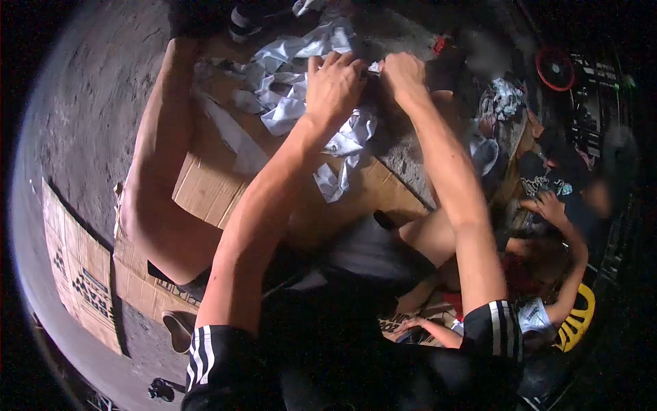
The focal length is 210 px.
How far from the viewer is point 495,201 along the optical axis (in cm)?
79.5

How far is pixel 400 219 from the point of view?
602 millimetres

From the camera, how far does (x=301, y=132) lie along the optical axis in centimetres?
27.6

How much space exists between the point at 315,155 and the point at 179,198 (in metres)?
0.355

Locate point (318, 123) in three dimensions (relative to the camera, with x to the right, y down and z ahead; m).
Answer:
(-0.022, -0.117, 0.278)

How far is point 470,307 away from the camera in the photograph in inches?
8.29

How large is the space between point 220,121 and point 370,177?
405mm

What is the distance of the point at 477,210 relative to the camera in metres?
0.256

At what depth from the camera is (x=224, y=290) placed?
0.655ft

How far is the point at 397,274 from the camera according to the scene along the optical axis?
505 mm

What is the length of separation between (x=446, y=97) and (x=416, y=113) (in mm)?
282

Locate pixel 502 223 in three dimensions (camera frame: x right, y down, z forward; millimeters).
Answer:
(816, 78, 782)

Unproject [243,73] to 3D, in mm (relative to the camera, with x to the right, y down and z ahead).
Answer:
(-199, -296, 362)

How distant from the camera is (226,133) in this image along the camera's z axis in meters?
0.399

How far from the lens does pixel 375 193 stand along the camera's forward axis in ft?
1.868
